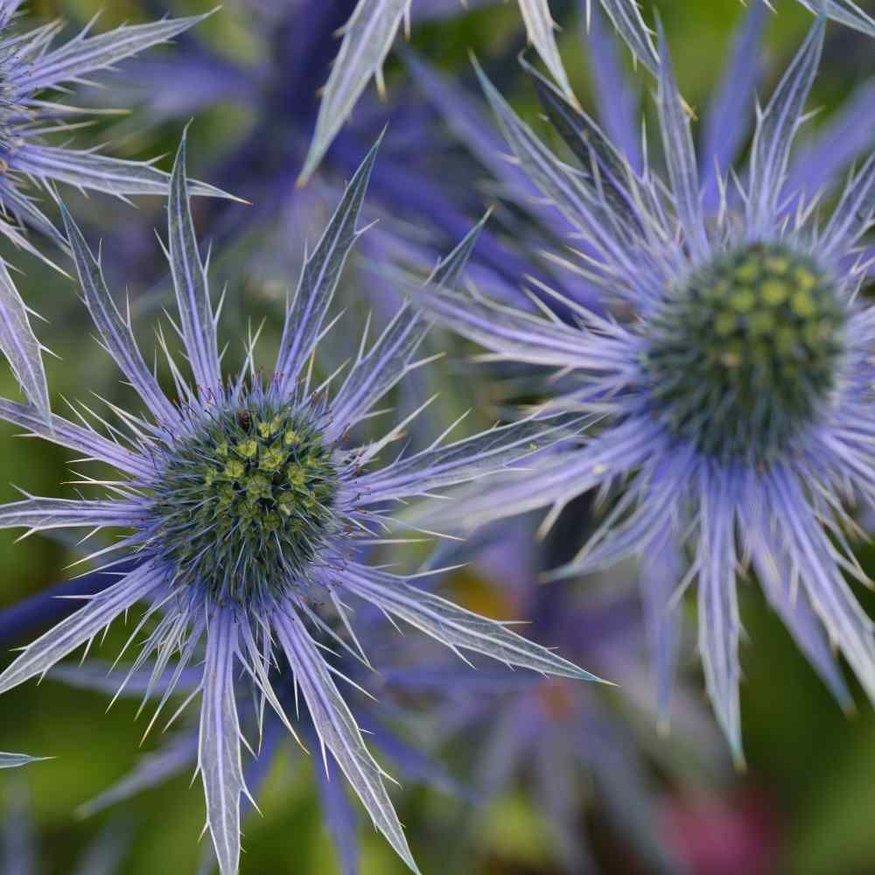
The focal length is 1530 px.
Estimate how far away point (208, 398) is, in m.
0.16
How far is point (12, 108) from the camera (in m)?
0.16
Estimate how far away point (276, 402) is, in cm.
16.3
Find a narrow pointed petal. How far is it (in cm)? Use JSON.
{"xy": [191, 284], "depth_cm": 15.6}
